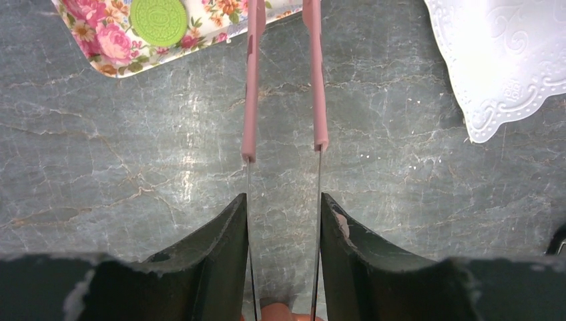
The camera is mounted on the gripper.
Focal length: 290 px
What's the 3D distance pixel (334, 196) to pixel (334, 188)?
10 mm
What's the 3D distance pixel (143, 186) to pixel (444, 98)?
326 mm
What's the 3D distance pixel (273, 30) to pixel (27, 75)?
214 mm
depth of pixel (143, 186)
291 mm
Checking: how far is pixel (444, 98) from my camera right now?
306 mm
